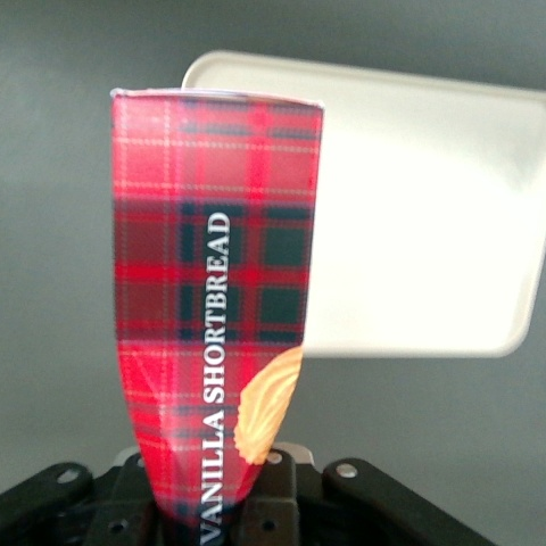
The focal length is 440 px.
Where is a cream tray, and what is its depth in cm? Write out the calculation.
Pixel: (429, 217)
Edge pixels: (344, 358), (381, 72)
Size in the image = √((381 − 344)² + (358 − 72)²) = 288 px
Physical size ≈ 27.6 cm
Depth = focal length × physical size / size in the image = 440 × 27.6 / 288 = 42.2 cm
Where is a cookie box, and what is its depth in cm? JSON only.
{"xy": [212, 284], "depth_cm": 8.5}
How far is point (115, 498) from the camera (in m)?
0.096
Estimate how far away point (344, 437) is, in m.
0.475
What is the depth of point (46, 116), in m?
0.363
